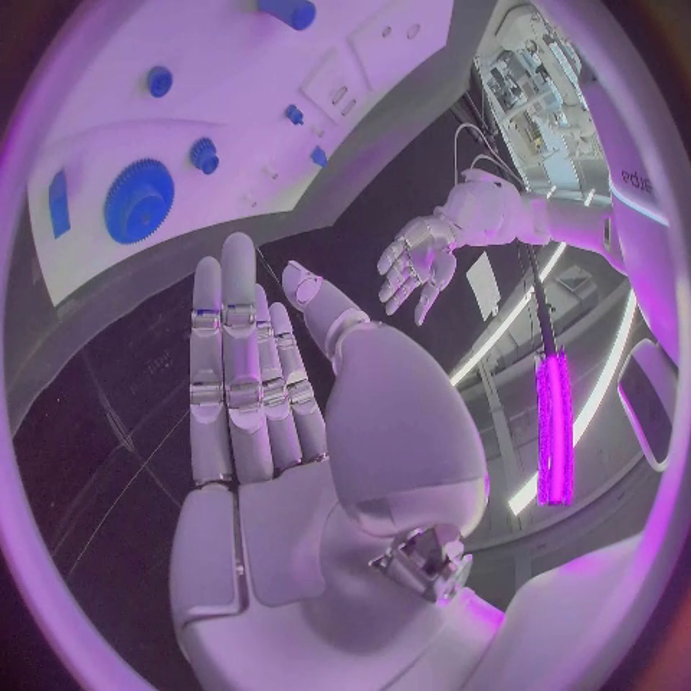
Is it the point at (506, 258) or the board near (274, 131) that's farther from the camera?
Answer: the point at (506, 258)
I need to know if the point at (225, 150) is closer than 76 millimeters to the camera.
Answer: no
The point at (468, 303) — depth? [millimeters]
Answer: 1107 millimeters
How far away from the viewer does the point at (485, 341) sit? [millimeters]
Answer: 2091 millimeters
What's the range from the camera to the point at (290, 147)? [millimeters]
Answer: 206 millimeters
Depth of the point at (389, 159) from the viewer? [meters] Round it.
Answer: 0.55 meters
